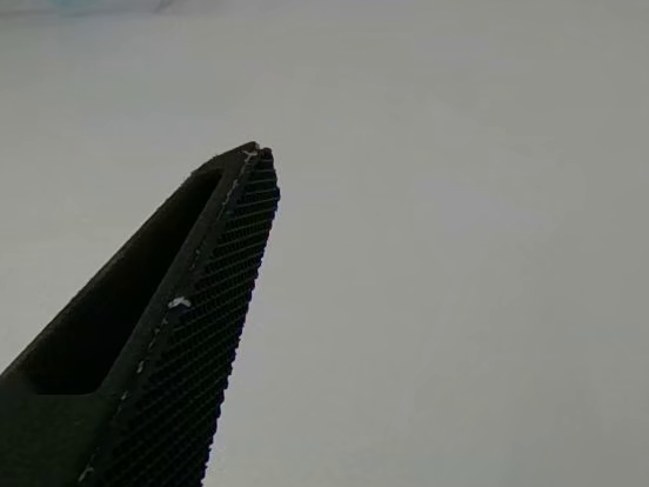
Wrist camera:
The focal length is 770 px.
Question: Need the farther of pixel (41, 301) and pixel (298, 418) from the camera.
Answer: Pixel (41, 301) is the farther one.

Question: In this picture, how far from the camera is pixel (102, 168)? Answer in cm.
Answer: The depth is 40.2 cm.

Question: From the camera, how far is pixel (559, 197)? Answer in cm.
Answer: Pixel (559, 197) sits about 32.2 cm away.

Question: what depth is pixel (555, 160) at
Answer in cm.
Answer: Its depth is about 33.7 cm.

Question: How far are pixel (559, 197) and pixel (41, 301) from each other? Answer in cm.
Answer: Approximately 21.9 cm.

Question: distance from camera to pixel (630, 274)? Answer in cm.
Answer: 28.3 cm from the camera.

